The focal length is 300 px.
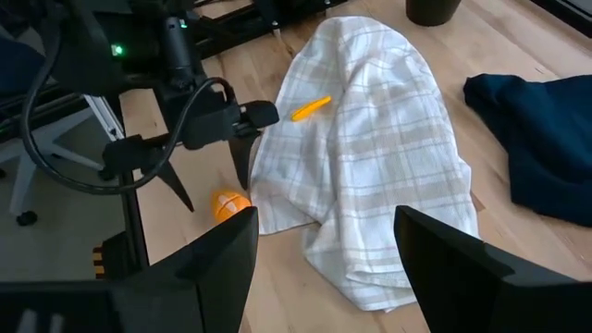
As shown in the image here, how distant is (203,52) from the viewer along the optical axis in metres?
0.547

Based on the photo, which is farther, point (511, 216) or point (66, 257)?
point (66, 257)

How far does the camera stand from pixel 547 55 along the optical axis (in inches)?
18.10

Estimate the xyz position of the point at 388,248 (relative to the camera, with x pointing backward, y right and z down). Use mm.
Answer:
(-333, 97, 91)

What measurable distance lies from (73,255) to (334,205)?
152.6 cm

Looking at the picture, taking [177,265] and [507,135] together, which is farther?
[507,135]

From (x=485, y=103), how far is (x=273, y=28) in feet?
1.223

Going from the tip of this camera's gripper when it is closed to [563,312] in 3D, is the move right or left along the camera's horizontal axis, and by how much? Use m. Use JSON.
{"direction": "right", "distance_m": 0.029}

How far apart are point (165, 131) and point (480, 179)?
0.465 meters

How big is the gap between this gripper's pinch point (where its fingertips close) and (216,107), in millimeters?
202

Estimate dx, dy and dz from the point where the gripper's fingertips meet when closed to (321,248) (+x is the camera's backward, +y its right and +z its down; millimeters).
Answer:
(-223, 12, 72)

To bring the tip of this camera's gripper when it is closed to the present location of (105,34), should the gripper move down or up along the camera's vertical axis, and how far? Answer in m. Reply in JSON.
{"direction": "up", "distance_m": 0.120}

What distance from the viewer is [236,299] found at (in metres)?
0.081

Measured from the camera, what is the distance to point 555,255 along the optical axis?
32.6 cm

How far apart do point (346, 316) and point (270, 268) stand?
0.101 metres

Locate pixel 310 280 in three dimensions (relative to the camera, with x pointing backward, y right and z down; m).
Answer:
(-0.346, 0.011, 0.132)

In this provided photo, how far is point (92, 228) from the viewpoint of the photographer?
4.685 ft

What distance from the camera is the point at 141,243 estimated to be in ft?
1.294

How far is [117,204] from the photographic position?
4.833ft

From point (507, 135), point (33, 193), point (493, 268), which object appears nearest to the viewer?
point (493, 268)

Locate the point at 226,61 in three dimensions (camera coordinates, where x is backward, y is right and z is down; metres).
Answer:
(-0.546, -0.136, -0.192)

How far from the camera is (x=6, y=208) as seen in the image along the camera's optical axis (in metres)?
1.533

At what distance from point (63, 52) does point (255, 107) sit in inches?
6.95

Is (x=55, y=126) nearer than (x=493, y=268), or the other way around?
(x=493, y=268)

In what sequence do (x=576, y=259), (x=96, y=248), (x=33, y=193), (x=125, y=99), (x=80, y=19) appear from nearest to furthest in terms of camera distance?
(x=80, y=19) < (x=576, y=259) < (x=125, y=99) < (x=96, y=248) < (x=33, y=193)

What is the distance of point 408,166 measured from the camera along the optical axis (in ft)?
1.224

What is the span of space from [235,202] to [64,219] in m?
1.555
